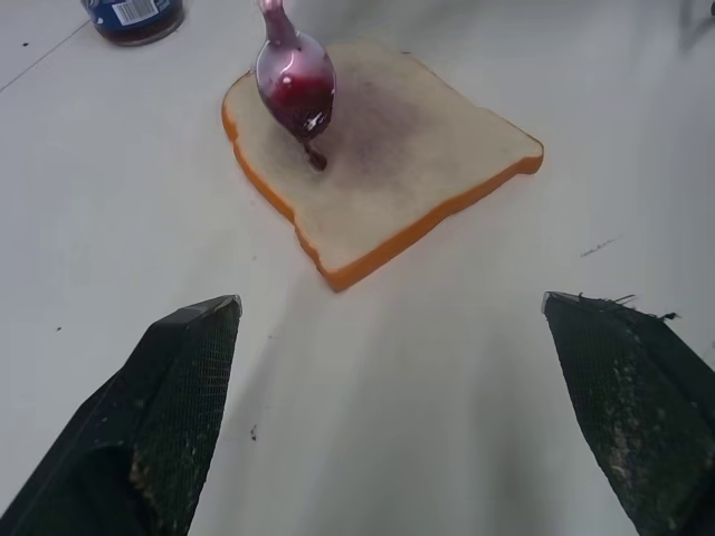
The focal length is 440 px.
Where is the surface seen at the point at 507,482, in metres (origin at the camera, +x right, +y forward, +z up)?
(0.044, 0.129, -0.063)

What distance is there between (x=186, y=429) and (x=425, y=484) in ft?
0.291

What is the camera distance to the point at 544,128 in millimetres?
207

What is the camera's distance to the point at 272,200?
7.85 inches

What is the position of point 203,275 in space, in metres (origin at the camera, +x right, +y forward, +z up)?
(-0.065, 0.186, -0.003)

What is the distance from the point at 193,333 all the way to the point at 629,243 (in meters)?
0.164

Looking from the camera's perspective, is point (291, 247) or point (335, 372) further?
point (291, 247)

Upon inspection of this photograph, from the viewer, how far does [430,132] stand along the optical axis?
0.203 meters

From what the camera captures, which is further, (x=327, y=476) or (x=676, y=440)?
(x=327, y=476)

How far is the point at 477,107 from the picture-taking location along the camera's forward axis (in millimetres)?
208

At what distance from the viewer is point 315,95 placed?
0.517 ft

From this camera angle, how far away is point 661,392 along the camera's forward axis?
6.3 cm

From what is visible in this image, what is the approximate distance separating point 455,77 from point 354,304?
14.1cm

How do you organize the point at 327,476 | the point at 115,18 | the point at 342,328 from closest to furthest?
the point at 327,476 → the point at 342,328 → the point at 115,18

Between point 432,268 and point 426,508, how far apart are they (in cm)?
8.5

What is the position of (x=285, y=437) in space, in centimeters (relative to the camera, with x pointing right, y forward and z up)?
(-2.4, 14.7, -5.6)

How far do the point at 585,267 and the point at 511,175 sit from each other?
51 mm

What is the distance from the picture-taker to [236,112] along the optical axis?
22.0 cm

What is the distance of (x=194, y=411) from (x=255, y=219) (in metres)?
0.134

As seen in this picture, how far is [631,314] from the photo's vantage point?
0.072m

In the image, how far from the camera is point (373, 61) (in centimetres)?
23.0

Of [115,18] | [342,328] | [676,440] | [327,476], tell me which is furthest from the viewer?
[115,18]

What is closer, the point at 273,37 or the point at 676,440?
the point at 676,440
